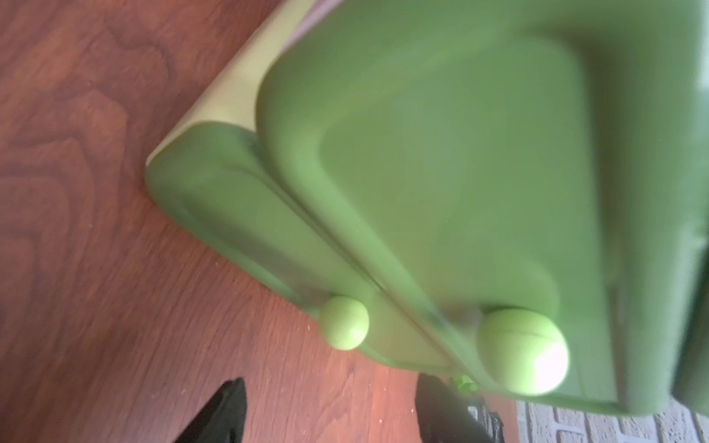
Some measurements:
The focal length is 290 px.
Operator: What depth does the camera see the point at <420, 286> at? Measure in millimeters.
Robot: approximately 93mm
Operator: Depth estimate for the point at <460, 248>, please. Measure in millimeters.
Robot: approximately 72mm
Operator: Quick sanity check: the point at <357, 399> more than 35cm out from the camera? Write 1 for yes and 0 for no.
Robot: 0
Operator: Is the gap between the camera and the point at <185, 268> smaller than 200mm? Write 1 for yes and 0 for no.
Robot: 1
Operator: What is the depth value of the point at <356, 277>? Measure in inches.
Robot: approximately 4.4in
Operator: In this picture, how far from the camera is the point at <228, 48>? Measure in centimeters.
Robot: approximately 15.4cm
